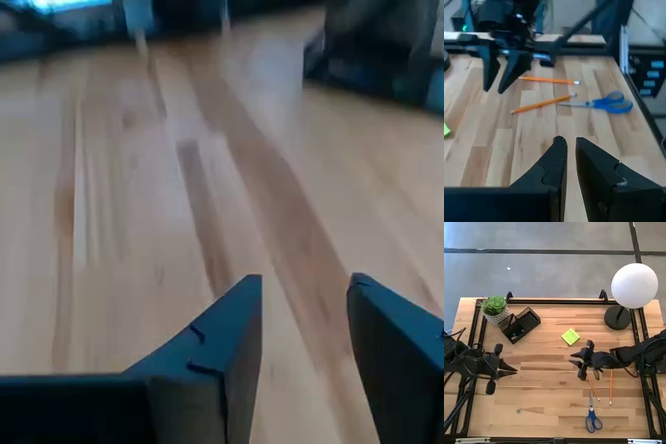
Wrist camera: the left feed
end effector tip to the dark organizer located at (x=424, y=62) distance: 340 mm
